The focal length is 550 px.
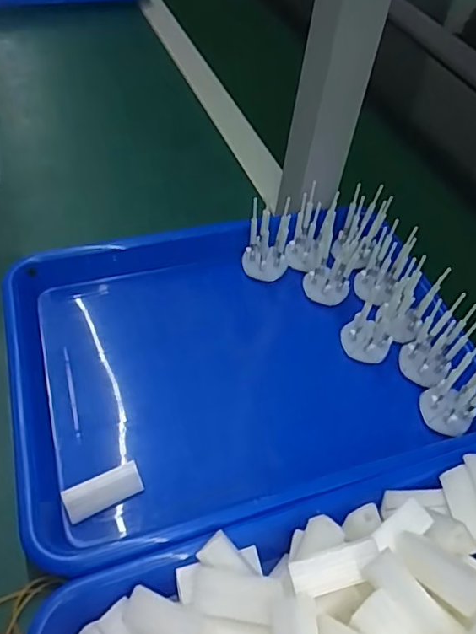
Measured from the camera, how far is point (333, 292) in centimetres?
46.0

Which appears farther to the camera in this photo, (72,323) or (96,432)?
(72,323)

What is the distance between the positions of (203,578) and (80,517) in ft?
0.288

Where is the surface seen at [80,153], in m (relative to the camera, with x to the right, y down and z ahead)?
(-0.173, -0.182, 0.605)

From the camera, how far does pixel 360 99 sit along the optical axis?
433 mm

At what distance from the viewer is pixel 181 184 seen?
0.614 metres

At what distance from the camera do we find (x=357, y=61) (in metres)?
0.408

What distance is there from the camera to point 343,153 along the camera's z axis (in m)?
0.465

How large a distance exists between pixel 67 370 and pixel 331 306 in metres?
0.217

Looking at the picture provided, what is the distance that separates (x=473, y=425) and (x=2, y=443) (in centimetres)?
32.1

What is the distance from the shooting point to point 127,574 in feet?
0.974

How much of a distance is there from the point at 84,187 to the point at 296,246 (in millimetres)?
238

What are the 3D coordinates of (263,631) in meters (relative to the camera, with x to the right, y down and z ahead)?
(0.013, 0.152, 0.271)

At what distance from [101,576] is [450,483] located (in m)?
0.209

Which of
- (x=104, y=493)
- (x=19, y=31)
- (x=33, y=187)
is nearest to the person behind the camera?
(x=104, y=493)

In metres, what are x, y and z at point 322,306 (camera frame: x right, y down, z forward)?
(0.073, -0.010, 0.464)

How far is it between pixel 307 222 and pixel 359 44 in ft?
0.483

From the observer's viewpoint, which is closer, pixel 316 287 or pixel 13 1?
pixel 316 287

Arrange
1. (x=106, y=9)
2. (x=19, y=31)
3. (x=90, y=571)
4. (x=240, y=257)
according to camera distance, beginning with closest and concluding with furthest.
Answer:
(x=90, y=571)
(x=240, y=257)
(x=19, y=31)
(x=106, y=9)

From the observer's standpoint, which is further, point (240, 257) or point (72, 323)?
point (240, 257)

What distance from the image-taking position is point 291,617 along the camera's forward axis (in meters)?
0.256

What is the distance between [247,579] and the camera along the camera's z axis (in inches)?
10.97

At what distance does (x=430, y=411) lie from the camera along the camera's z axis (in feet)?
1.296
